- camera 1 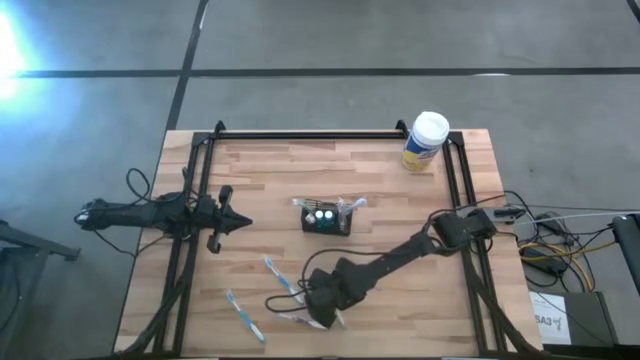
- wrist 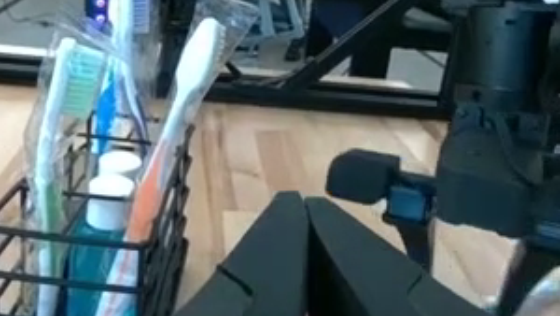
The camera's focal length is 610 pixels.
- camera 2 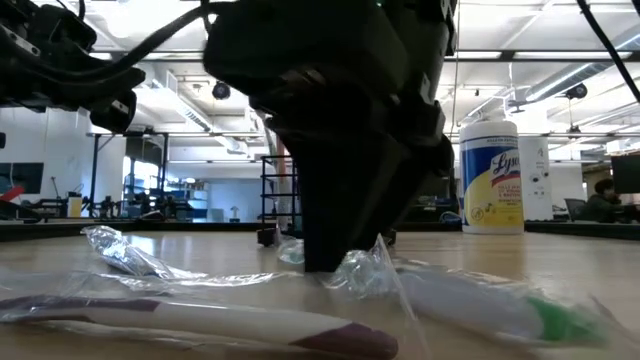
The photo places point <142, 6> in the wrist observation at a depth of 33.9 cm.
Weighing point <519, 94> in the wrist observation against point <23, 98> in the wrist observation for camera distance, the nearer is point <519, 94> in the wrist observation.
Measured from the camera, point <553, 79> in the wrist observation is 32.4 cm away.
